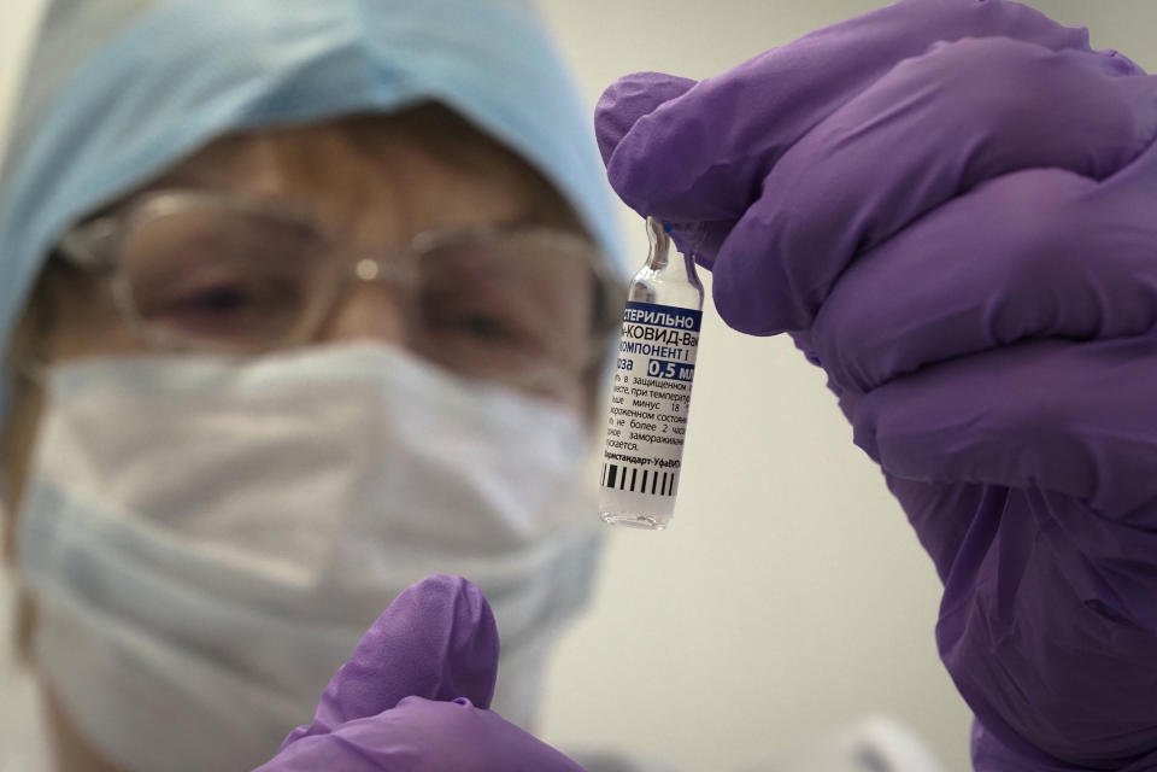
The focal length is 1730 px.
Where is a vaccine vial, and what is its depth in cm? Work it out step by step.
Location: (652, 390)
Opposite edges: (635, 527), (669, 228)
Size in pixels = sqrt((669 - 635)^2 + (527 - 228)^2) = 301 px
Real size: about 4.3 cm
Depth = focal length * real size / size in pixels = 1730 * 4.3 / 301 = 24.7 cm
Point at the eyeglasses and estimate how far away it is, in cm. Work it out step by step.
Location: (310, 278)
Opposite edges: (59, 249), (618, 316)
Size in pixels = sqrt((618 - 59)^2 + (316 - 249)^2) = 563 px
Real size: about 13.3 cm
Depth = focal length * real size / size in pixels = 1730 * 13.3 / 563 = 40.9 cm
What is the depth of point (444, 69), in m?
0.41
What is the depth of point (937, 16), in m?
0.22
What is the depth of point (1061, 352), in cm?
21.3
